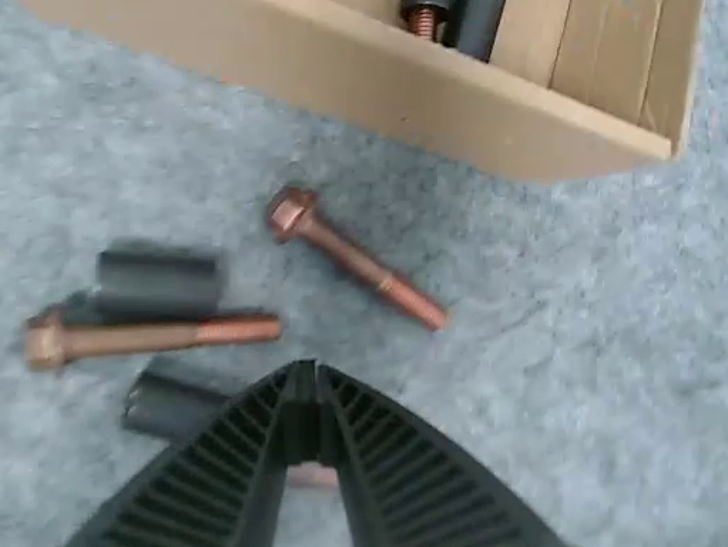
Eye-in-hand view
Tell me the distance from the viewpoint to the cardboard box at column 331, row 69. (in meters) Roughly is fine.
It's about 0.18 meters away.
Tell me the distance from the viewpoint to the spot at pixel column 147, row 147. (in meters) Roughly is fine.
It's about 0.20 meters away.
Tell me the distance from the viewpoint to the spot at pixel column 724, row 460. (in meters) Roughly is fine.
It's about 0.29 meters away.
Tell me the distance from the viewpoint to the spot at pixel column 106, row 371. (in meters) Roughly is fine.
It's about 0.20 meters away.
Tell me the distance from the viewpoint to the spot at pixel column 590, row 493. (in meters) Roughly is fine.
It's about 0.26 meters away.
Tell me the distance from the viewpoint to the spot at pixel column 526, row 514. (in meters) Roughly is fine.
It's about 0.09 meters away.
